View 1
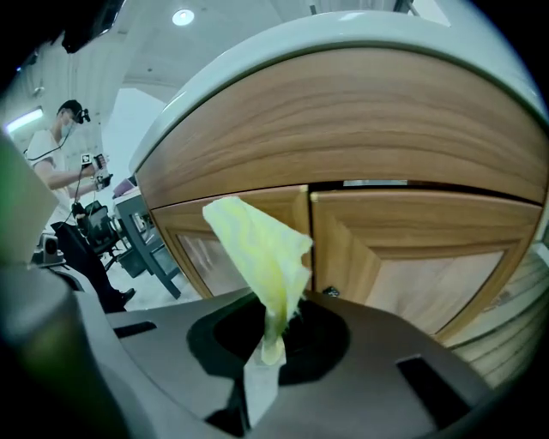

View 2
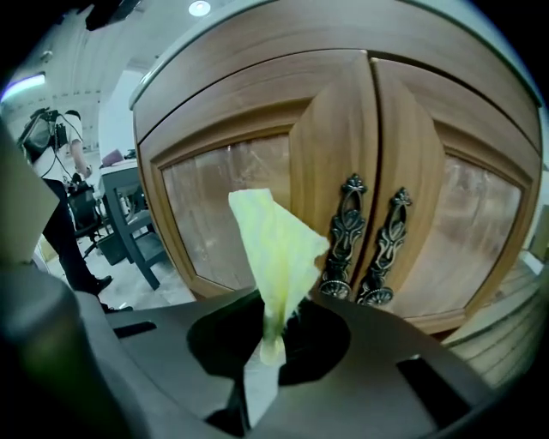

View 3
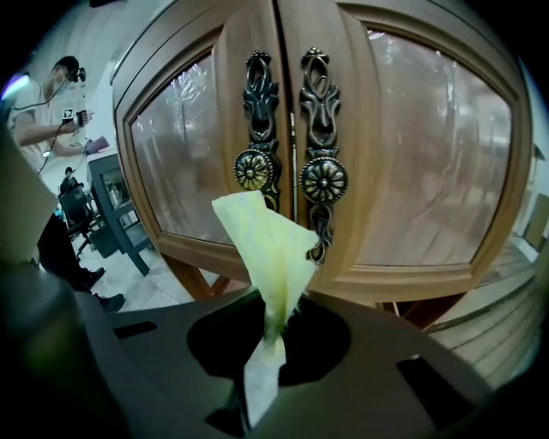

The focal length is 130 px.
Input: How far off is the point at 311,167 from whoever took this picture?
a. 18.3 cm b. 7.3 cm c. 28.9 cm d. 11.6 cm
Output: b.
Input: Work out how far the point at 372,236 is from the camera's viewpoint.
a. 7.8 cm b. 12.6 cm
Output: a.
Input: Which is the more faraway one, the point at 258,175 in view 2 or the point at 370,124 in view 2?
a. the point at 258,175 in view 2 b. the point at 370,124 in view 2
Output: a.
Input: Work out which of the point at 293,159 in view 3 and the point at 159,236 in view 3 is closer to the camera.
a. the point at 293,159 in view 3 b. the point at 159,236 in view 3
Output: a.
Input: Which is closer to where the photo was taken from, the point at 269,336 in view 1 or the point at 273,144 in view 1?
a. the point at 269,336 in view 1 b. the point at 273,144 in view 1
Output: b.
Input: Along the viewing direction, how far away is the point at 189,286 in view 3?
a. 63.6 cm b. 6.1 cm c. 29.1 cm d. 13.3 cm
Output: c.
